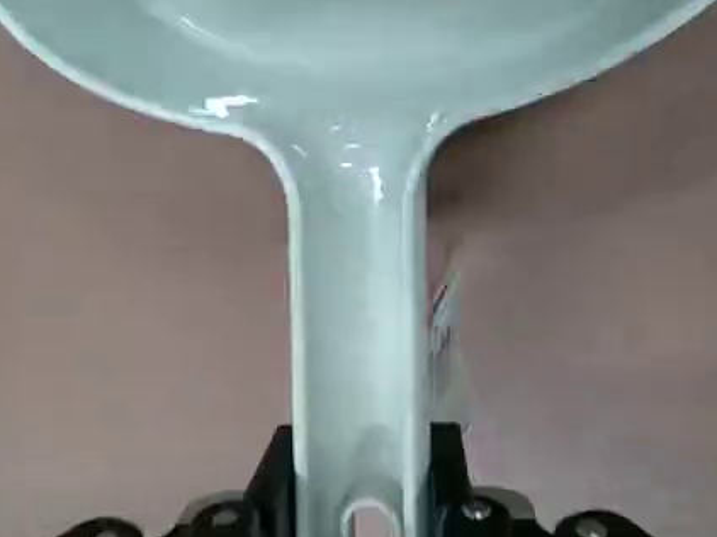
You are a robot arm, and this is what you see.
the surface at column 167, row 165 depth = 22.5 cm
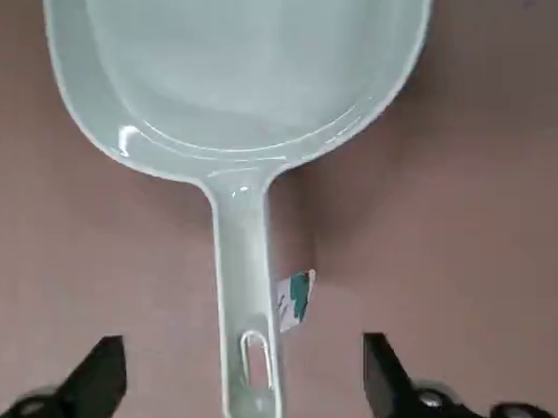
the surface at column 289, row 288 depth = 27.3 cm
